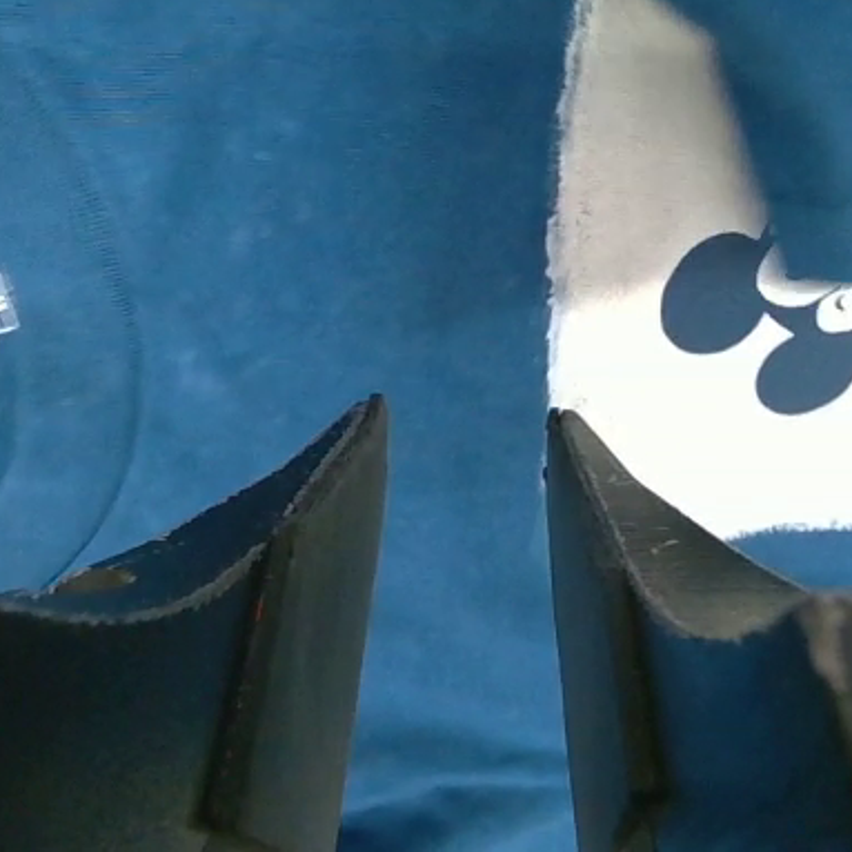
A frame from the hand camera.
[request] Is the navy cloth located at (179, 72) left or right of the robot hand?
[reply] left
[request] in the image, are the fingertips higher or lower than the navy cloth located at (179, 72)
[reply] lower
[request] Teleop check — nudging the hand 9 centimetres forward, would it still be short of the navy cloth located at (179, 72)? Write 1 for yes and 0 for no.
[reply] 0
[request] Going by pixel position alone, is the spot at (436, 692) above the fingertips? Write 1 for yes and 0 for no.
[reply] 0
